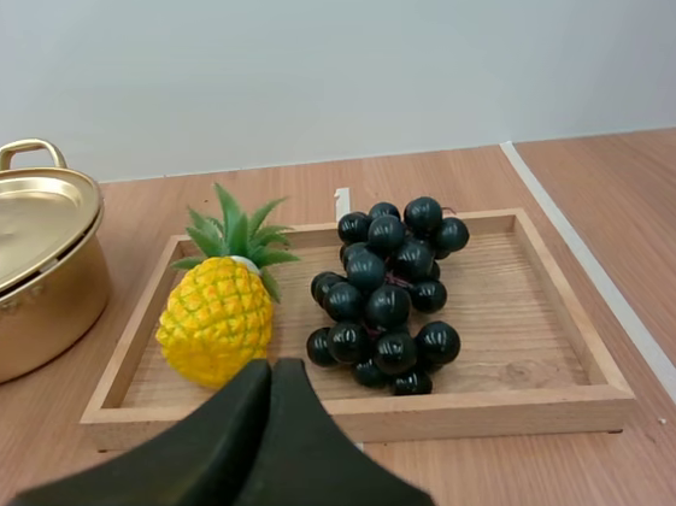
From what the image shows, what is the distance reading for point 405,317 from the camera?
0.226 metres

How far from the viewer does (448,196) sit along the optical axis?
0.405 meters

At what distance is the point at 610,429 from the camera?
223mm

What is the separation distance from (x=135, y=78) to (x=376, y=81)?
0.738ft

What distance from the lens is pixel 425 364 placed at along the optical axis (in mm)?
228

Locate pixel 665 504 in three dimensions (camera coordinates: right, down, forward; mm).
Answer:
(137, 105, 197)

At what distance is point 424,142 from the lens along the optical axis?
1.540 feet

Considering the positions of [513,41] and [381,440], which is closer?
[381,440]

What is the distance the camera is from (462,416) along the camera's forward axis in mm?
218

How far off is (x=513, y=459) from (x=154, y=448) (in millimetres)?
197

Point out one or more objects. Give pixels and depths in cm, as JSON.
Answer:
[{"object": "gold pot", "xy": [11, 307], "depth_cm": 25.3}, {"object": "wooden tray", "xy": [517, 411], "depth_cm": 21.5}, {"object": "yellow pineapple", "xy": [219, 316], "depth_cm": 22.2}]

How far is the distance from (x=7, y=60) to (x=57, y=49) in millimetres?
50

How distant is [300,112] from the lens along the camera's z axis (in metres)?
0.451

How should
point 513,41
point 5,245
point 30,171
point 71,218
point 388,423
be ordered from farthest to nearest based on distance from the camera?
point 513,41, point 30,171, point 71,218, point 5,245, point 388,423

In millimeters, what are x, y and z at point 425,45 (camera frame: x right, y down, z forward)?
(78, -184, 413)

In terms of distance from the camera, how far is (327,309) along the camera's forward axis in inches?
9.45

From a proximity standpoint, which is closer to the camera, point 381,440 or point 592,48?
point 381,440

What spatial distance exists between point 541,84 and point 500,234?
0.614 ft
